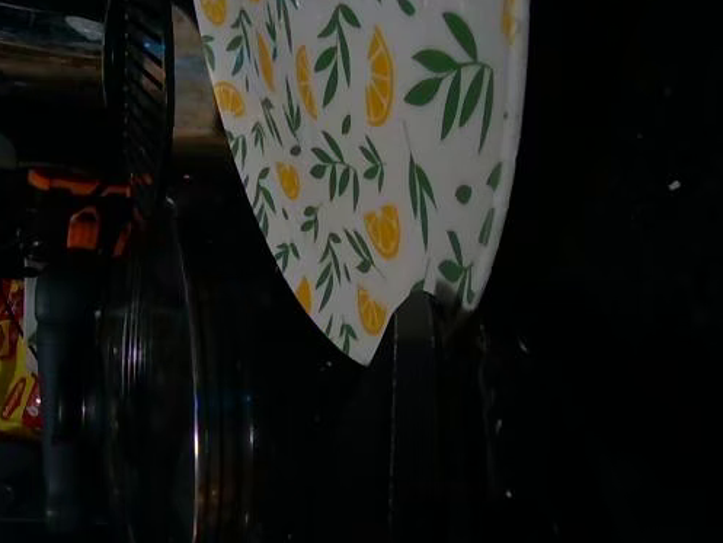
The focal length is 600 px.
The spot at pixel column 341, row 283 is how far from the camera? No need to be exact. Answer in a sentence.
The spot at pixel column 341, row 283 appears at a camera distance of 16 cm.
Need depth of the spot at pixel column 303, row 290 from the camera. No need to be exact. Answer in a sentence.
Seen from the camera, the spot at pixel column 303, row 290 lies at a depth of 19 cm.
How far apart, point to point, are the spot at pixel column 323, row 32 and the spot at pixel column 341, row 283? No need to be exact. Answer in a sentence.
The spot at pixel column 323, row 32 and the spot at pixel column 341, row 283 sit about 7 cm from each other.
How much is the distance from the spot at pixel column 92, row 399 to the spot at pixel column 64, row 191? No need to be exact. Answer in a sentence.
The direct distance between the spot at pixel column 92, row 399 and the spot at pixel column 64, row 191 works out to 18 cm.
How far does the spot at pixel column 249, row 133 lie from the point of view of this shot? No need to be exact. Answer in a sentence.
From the viewpoint of this photo, the spot at pixel column 249, row 133 is 21 cm away.
